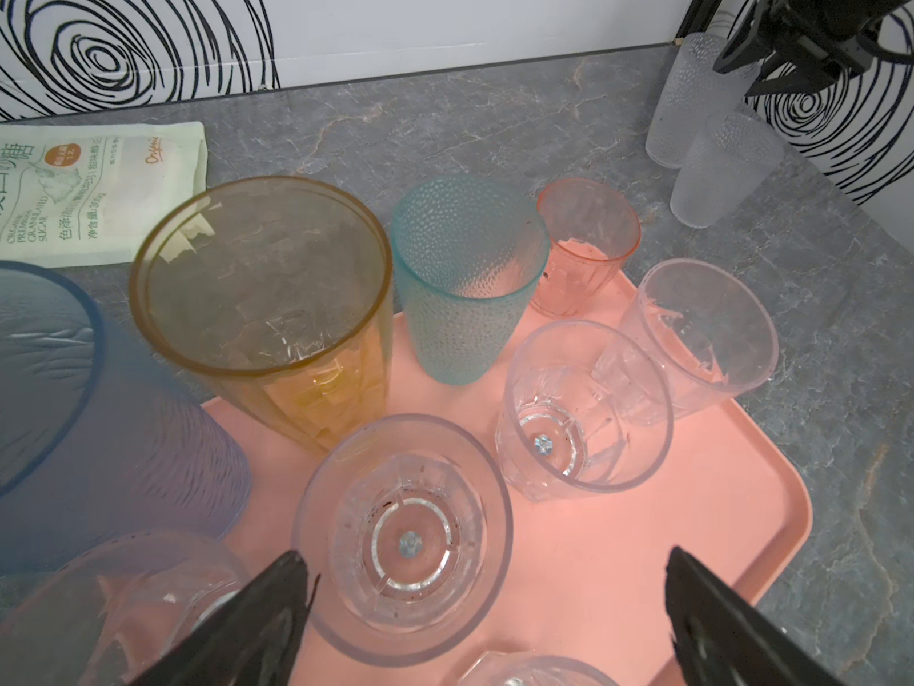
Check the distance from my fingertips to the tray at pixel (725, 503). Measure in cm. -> Approximately 24.5 centimetres.
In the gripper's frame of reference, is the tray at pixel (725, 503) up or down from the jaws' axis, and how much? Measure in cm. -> The gripper's vertical error to the tray at pixel (725, 503), expressed in its own frame, is 12.2 centimetres down.
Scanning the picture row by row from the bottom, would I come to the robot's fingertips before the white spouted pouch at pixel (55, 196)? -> Yes.
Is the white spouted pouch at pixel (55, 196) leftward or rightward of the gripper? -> Easy: left.
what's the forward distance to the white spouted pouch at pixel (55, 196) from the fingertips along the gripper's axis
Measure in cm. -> About 24.7 centimetres.
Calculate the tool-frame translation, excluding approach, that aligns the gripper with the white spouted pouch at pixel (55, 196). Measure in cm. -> You'd move 32.0 centimetres to the left and 5.5 centimetres up.
